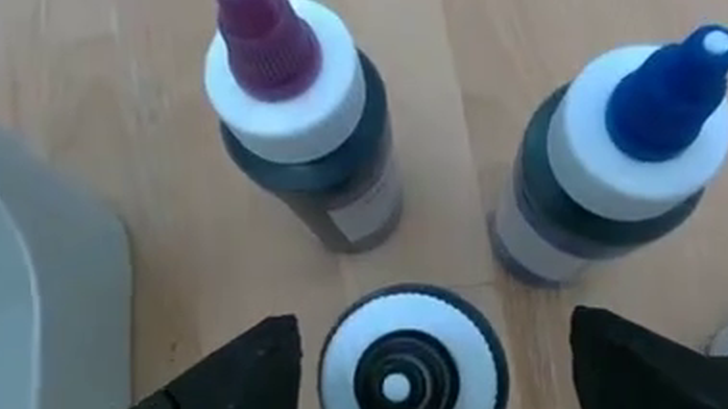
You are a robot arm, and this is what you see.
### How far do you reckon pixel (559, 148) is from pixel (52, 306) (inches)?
4.7 inches or so.

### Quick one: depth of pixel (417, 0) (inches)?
The camera is 8.1 inches from pixel (417, 0).

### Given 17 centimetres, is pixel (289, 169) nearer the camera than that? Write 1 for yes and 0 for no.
1

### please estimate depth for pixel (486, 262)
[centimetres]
Looks like 18.3 centimetres.

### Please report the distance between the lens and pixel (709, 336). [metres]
0.171 metres.

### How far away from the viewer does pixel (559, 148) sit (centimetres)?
Maybe 10.3 centimetres.

